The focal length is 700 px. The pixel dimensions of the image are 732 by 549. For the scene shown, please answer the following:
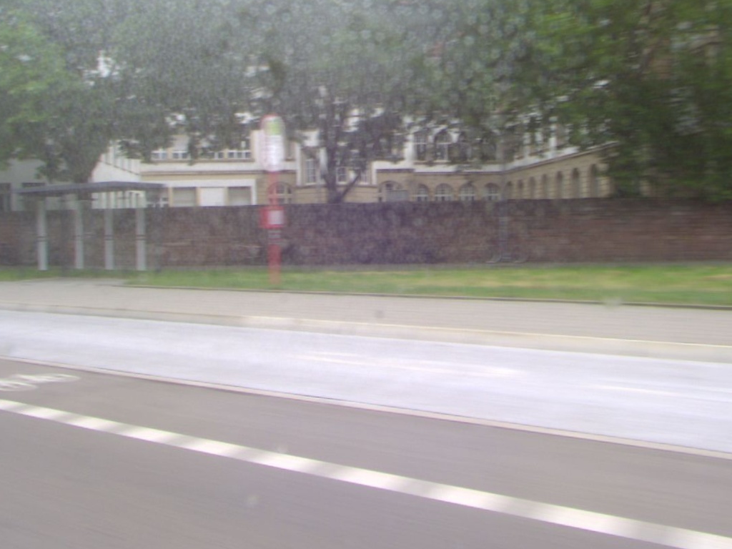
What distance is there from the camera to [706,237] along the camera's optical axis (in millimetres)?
26315

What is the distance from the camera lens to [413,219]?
26760 mm

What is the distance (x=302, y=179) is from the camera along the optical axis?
56.7m

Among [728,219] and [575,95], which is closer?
[575,95]

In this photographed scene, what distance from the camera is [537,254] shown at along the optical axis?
86.9 feet

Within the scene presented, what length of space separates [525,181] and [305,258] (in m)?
35.9

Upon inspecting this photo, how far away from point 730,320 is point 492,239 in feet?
55.5

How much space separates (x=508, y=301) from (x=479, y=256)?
48.3ft

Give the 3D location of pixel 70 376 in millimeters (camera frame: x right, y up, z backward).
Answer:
(-3417, -1129, -8117)

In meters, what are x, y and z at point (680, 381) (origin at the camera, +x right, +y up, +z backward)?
(3.16, -1.03, -7.14)

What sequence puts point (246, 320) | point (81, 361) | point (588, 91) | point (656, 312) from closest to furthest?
1. point (81, 361)
2. point (656, 312)
3. point (246, 320)
4. point (588, 91)

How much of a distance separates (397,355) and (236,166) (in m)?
51.5

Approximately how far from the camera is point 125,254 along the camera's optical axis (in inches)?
1121

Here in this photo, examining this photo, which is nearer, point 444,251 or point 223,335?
point 223,335

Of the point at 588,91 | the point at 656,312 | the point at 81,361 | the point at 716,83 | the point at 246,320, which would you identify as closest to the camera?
the point at 81,361

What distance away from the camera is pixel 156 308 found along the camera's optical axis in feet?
42.2

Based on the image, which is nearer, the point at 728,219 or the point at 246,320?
the point at 246,320

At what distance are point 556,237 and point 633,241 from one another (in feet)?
9.33

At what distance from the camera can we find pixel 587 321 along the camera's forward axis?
9.88m

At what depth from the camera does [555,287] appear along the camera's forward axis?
1356 cm

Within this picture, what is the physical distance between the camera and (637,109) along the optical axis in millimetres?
24514

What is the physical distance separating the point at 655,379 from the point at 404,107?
48.7 ft

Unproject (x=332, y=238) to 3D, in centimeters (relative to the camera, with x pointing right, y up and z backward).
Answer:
(-133, 136, -2711)
